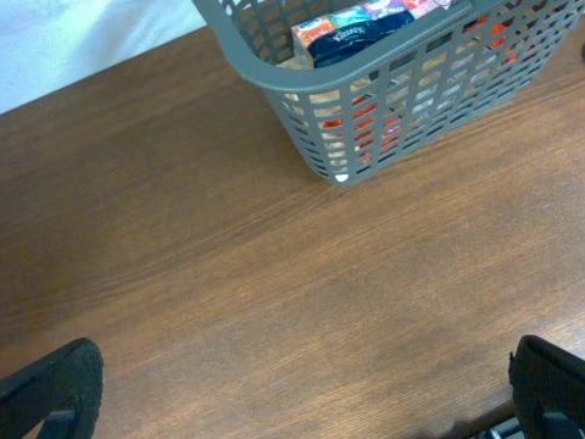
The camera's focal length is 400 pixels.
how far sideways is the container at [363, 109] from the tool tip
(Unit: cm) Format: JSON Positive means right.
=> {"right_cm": 4.0}
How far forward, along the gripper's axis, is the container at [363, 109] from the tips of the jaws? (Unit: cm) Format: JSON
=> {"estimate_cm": 30.2}
